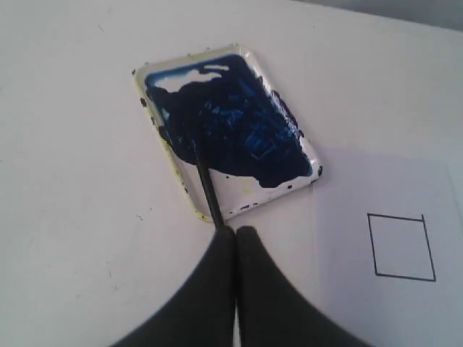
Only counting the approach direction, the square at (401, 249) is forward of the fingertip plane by 29 centimeters.
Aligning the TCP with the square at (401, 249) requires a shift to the right.
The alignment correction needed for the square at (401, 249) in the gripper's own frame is 22 centimeters to the right and 20 centimeters down.
